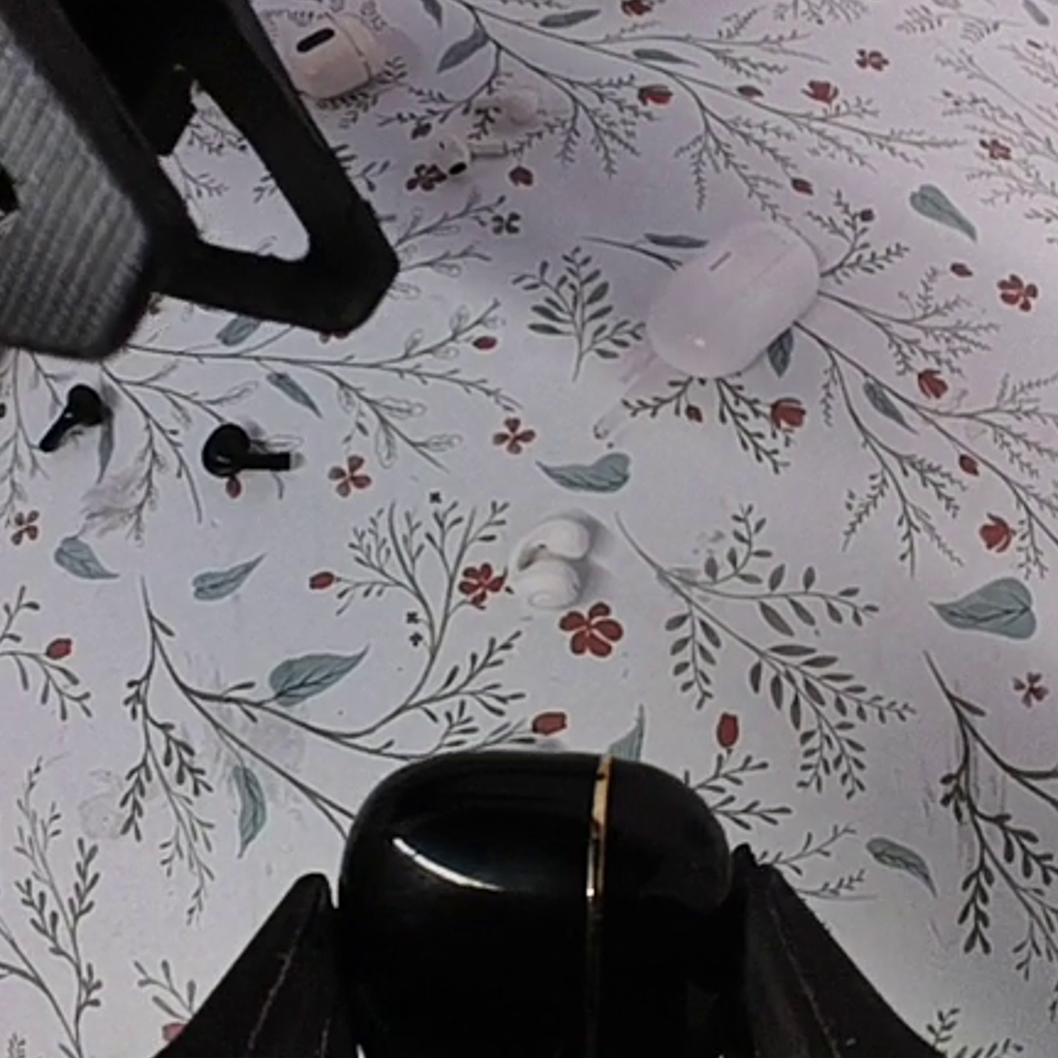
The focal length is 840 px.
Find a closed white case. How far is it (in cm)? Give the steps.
Position in the image: (735, 300)
Edge pixels: (693, 258), (772, 342)
Size in pixels = √((772 - 693)² + (342 - 258)²) = 115 px
Real size ≈ 3.7 cm
Depth = focal length · real size / size in pixels = 840 · 3.7 / 115 = 27.0 cm
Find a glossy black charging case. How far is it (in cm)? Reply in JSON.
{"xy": [551, 894], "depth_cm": 7.4}
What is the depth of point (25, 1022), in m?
0.20
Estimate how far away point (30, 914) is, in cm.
21.2
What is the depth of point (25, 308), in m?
0.07
